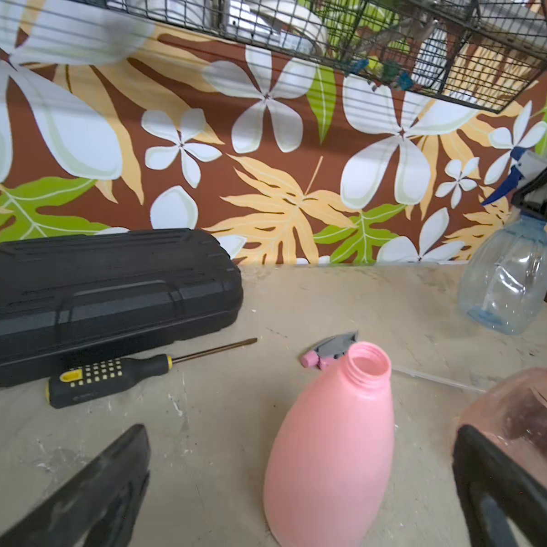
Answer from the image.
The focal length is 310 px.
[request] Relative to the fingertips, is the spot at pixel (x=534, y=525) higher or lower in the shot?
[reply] Lower.
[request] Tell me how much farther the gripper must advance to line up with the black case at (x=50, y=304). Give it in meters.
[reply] 0.154m.
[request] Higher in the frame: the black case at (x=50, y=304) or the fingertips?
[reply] The black case at (x=50, y=304).
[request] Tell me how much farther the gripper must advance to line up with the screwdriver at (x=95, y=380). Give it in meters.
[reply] 0.128m.
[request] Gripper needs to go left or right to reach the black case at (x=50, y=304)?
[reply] Left.
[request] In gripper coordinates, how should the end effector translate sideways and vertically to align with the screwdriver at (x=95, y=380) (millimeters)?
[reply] 173mm to the left, 105mm down.
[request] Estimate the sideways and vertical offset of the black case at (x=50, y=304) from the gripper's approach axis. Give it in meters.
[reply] 0.210m to the left, 0.051m down.
